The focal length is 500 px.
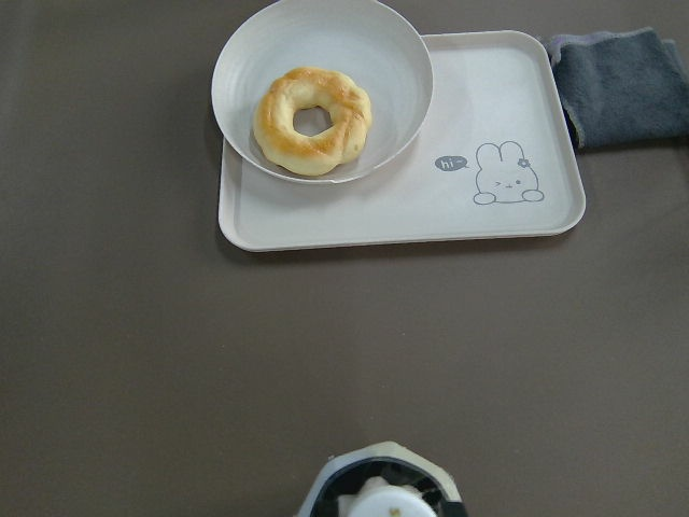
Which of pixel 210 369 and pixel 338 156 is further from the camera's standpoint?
pixel 338 156

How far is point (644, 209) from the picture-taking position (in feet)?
1.37

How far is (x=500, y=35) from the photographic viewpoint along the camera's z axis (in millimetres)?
486

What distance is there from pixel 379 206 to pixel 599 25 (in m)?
0.30

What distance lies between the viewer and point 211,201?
1.435 ft

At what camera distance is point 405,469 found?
0.769ft

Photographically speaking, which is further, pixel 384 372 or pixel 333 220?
pixel 333 220

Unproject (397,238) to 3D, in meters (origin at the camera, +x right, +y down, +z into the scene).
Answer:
(0.042, -0.015, 0.405)

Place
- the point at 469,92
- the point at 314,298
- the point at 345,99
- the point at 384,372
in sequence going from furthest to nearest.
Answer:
the point at 469,92 → the point at 345,99 → the point at 314,298 → the point at 384,372

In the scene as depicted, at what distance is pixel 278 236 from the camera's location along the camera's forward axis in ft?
1.38

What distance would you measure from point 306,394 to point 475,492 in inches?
5.32

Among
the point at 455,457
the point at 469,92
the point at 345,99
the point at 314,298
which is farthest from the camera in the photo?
the point at 469,92

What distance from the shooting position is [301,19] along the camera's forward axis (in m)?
0.48

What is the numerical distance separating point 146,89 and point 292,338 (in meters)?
0.29

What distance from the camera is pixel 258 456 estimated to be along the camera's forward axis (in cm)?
35.5

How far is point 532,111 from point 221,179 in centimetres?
28.9

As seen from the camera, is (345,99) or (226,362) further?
(345,99)

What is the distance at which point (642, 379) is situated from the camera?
364mm

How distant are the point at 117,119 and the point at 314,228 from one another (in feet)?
0.75

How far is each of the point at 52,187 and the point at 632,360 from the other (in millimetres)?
505

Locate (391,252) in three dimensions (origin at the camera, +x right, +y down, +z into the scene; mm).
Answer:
(38, -4, 412)

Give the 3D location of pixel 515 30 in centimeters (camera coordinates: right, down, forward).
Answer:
(17.1, -22.8, 50.1)

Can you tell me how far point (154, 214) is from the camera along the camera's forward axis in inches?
17.10
